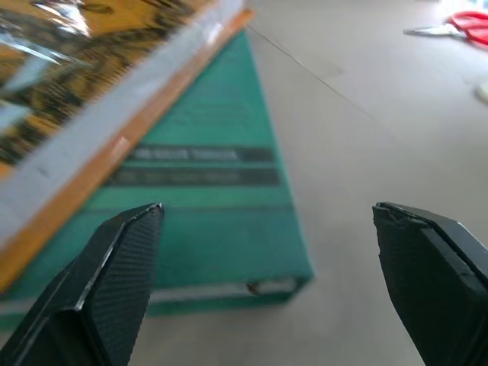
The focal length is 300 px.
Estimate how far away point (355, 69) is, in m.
0.228
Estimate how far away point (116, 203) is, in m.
0.107
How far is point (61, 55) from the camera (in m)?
0.126
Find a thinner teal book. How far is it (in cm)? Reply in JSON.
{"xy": [232, 251], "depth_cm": 10.1}
